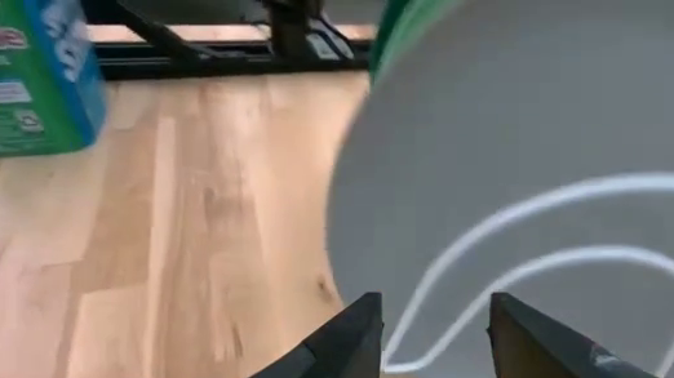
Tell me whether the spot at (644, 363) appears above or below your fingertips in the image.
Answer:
In the image, the spot at (644, 363) is below the fingertips.
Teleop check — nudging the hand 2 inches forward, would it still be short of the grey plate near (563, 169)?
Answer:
Yes
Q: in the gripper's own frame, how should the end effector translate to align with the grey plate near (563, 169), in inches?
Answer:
Shift 2.5 inches to the right and 0.7 inches up.
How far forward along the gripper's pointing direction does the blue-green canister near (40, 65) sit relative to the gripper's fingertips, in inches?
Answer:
I'd say 11.0 inches.
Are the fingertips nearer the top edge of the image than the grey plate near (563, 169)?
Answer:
No.
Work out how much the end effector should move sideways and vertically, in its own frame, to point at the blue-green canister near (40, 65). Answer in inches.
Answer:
The alignment correction needed for the blue-green canister near (40, 65) in the gripper's frame is 12.4 inches to the left and 2.7 inches up.
